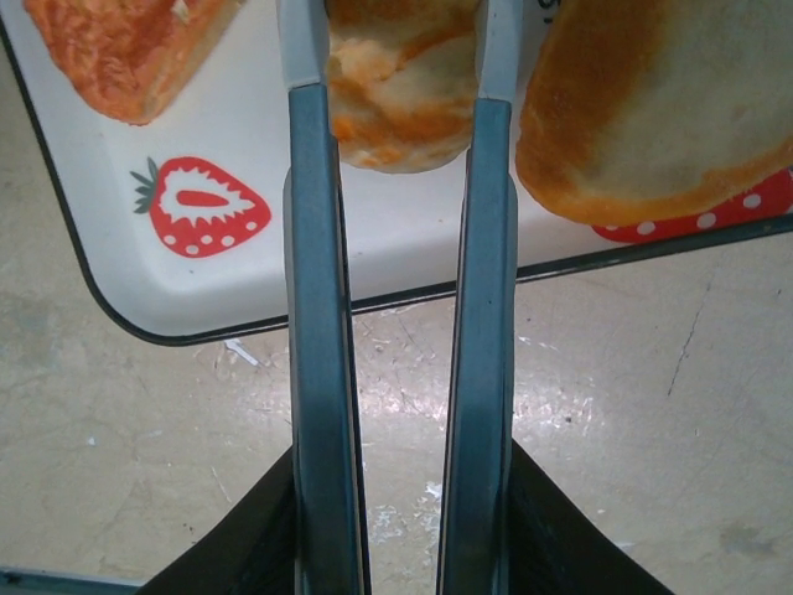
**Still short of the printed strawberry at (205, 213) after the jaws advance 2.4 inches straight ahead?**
yes

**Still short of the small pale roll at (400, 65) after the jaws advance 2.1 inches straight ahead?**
yes

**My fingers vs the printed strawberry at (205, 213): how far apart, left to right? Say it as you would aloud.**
left: four inches

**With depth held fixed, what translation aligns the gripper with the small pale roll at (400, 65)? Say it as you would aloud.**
left: zero inches / up: three inches

